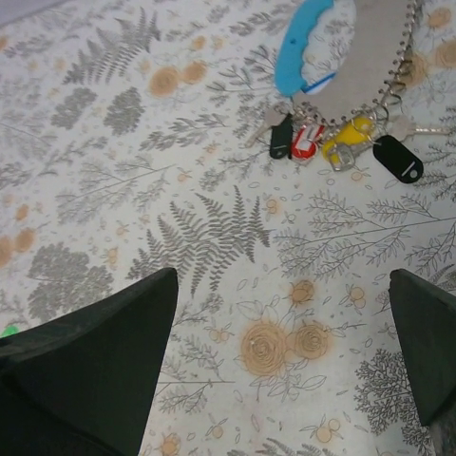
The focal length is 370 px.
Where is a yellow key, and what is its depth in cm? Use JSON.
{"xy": [355, 132], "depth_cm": 31.7}
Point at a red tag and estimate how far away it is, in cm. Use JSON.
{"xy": [305, 142], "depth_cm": 33.0}
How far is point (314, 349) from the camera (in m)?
0.289
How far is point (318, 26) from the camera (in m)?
0.362
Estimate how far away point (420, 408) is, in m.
0.117
